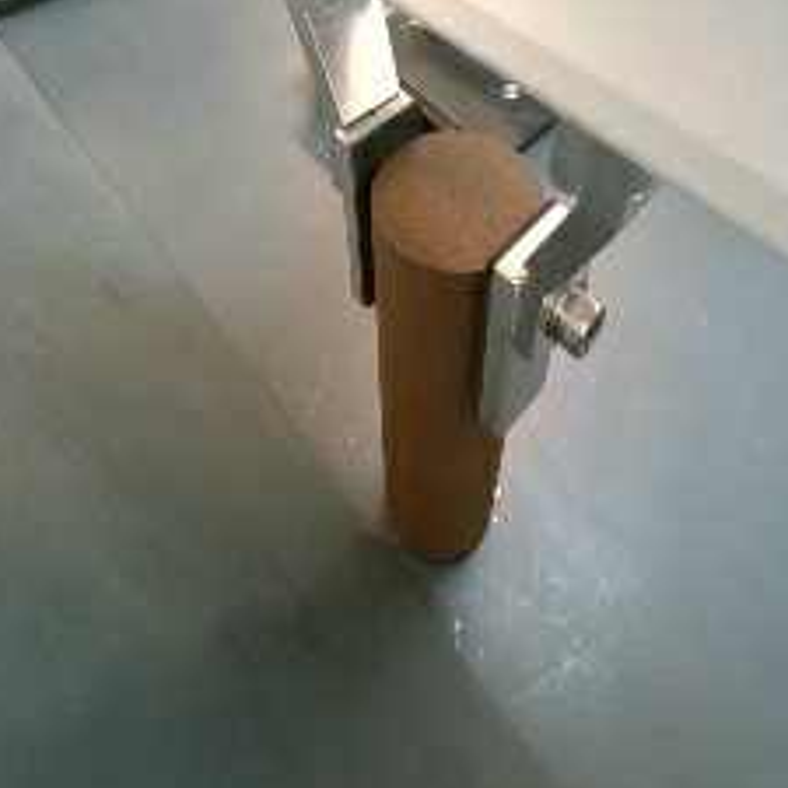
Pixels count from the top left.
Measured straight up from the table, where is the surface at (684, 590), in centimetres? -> It's 0.0 cm up.
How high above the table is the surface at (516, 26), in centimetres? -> Its height is 14.4 cm.
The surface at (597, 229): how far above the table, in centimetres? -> It's 11.4 cm up.
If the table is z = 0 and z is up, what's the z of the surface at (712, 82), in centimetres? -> Its height is 15.0 cm.
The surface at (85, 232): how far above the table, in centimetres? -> It's 1.6 cm up.
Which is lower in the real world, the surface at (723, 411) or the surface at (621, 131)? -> The surface at (723, 411) is lower.
